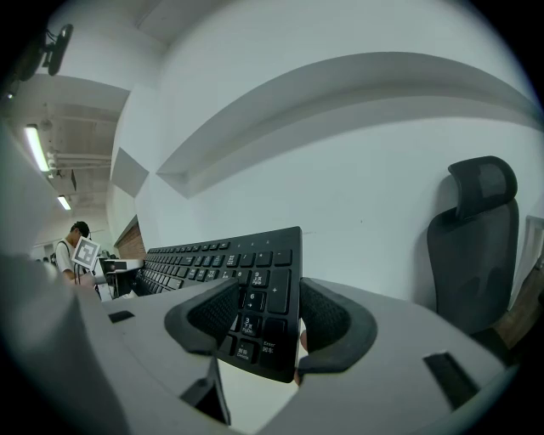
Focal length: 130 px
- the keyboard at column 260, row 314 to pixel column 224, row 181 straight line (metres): 0.626
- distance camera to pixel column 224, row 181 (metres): 0.616
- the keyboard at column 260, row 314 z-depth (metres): 0.091
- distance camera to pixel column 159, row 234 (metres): 0.618
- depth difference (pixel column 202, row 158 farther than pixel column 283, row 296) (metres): 0.544
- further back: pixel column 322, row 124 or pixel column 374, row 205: pixel column 322, row 124
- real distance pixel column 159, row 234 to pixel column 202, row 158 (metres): 0.518
